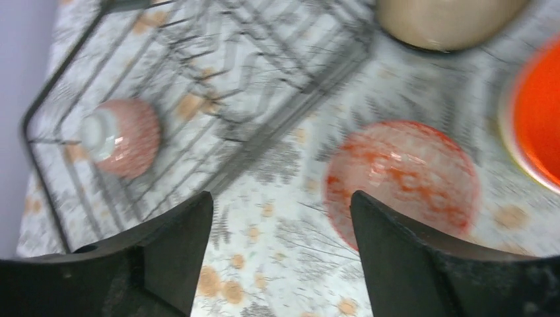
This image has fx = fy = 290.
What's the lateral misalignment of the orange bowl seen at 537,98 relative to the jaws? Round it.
Right: 0.16 m
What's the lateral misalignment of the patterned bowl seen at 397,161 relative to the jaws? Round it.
Right: 0.10 m
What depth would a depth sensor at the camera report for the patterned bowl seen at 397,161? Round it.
Roughly 0.25 m
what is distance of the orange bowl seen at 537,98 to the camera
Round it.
Roughly 0.18 m
